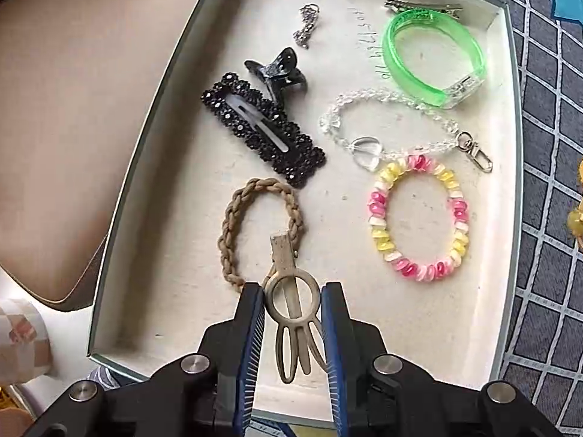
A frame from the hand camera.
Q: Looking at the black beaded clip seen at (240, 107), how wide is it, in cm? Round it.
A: 3
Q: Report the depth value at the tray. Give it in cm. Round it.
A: 19
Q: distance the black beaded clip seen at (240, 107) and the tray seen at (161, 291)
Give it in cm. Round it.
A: 12
